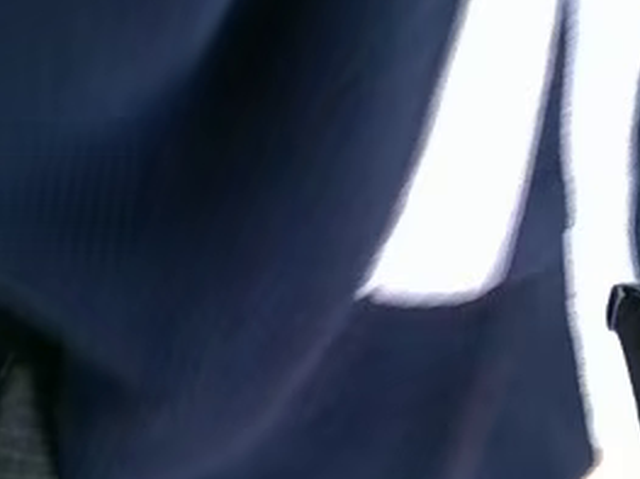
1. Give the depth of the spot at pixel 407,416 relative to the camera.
I'd estimate 4 in.
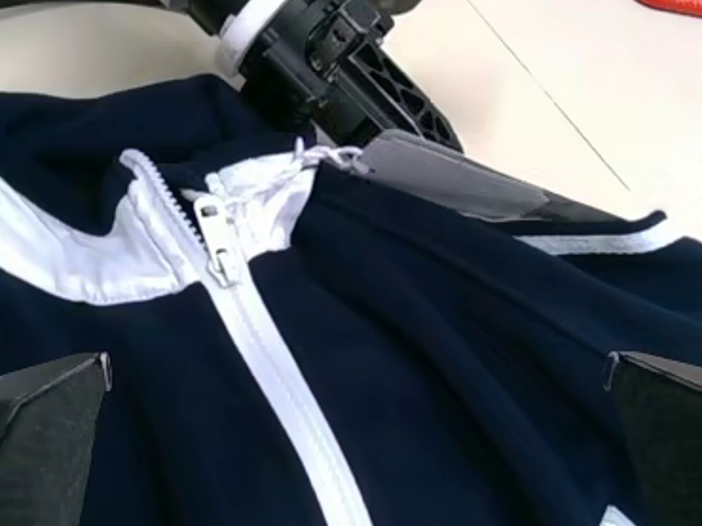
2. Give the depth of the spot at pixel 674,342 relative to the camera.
I'd estimate 10 in.
